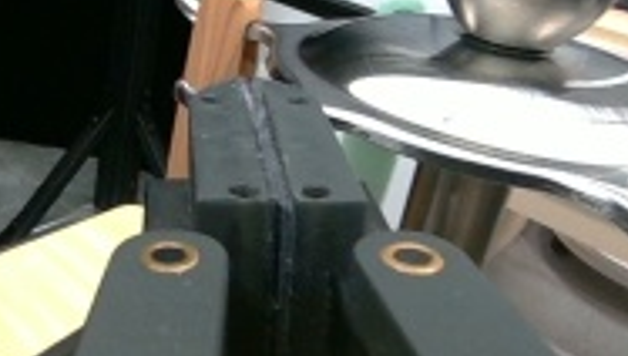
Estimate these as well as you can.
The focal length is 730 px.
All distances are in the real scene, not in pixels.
<question>Based on this photo, what's the distance between the spot at column 424, row 78 and the spot at column 609, row 297? Roughly is fine.</question>
<answer>194 centimeters</answer>
<question>I'd like the distance from the camera to the spot at column 455, row 115. Roughly is fine.</question>
<answer>12 centimeters</answer>
<question>what is distance of the spot at column 575, row 260 to the camera
Roughly is fine.</question>
<answer>205 centimeters</answer>
<question>For the spot at column 589, row 250 and the spot at column 38, row 347, which is farther from the camera?</question>
<answer>the spot at column 589, row 250</answer>
<question>Looking at this photo, what's the depth of the spot at column 495, row 152? Roughly is fine.</question>
<answer>11 centimeters</answer>
